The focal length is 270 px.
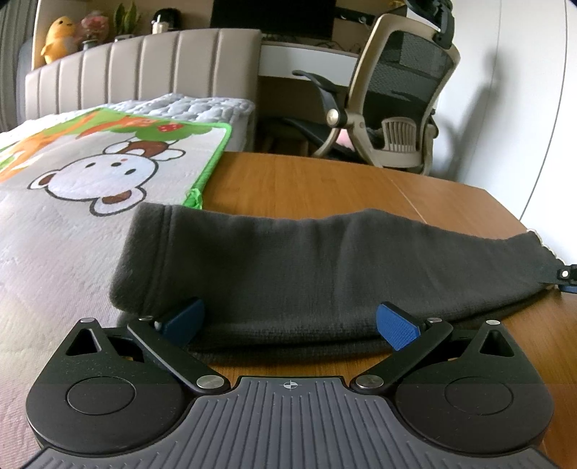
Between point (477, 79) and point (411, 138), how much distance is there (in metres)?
0.505

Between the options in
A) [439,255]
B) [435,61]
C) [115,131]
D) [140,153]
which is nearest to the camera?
[439,255]

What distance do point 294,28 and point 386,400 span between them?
1689 mm

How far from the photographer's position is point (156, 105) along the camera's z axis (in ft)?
2.669

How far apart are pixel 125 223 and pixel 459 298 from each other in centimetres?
29.1

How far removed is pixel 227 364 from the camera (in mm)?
135

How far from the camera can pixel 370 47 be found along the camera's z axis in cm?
58.9

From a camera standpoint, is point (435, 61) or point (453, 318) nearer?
point (453, 318)

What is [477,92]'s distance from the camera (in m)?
0.830

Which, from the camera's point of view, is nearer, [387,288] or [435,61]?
[387,288]

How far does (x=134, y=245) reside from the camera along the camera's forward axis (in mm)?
139

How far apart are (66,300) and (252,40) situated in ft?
3.933

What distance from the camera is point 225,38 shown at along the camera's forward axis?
90.4 centimetres

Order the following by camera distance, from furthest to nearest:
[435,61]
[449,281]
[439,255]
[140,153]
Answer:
[435,61]
[140,153]
[439,255]
[449,281]

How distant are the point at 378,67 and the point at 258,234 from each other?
74.1 centimetres

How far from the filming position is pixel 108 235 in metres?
0.200

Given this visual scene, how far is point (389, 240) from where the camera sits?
0.224 metres

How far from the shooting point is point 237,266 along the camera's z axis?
178 mm

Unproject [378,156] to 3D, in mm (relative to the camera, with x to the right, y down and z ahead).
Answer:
(283, -263, 808)

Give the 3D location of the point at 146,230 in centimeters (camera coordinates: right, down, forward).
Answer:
(-8.9, -0.5, 15.1)

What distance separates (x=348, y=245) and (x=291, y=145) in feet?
4.681

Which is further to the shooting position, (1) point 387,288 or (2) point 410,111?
(2) point 410,111

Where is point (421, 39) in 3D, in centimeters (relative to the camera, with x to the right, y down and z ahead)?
(39.6, -60.1, 57.6)
